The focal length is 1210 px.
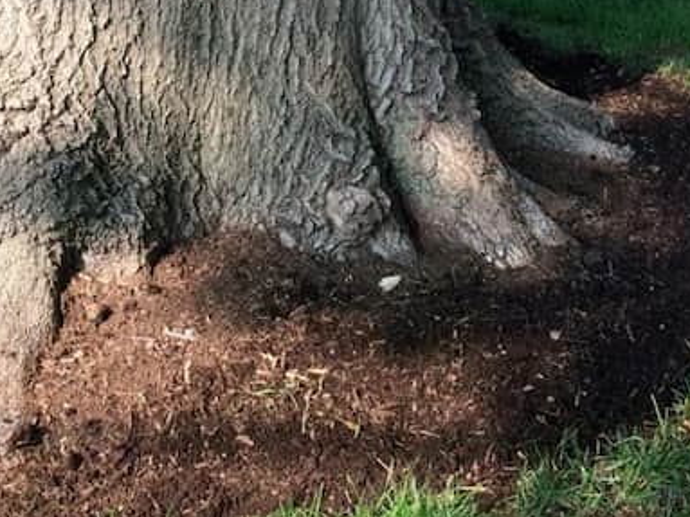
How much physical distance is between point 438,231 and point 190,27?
839 mm

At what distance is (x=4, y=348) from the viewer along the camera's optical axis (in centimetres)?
267

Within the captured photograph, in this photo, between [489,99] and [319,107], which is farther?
[489,99]

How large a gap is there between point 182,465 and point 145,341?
1.16 feet

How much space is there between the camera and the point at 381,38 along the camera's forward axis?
316 centimetres

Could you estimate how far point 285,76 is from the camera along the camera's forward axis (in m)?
2.99

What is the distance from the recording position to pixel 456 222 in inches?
126

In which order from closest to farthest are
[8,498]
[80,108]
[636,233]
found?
[8,498] < [80,108] < [636,233]

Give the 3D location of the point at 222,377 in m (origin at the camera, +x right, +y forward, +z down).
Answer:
(-0.27, 2.69, 0.26)

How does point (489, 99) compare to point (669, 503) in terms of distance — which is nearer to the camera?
point (669, 503)

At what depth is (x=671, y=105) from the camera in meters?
4.27

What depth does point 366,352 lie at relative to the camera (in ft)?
9.23

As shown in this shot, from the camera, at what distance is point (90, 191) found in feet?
9.38

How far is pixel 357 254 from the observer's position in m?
3.06

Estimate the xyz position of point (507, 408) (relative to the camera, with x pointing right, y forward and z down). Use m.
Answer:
(0.35, 2.76, 0.33)

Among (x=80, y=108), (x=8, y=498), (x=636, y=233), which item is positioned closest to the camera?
(x=8, y=498)

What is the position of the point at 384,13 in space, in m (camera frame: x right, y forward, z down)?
(0.10, 3.15, -0.64)

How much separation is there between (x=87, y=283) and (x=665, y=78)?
2558mm

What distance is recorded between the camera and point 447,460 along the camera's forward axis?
8.61 ft

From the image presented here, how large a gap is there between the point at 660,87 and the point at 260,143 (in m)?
1.99

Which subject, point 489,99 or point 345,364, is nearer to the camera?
point 345,364

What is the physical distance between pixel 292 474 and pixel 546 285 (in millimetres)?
928

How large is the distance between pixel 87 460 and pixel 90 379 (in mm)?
229
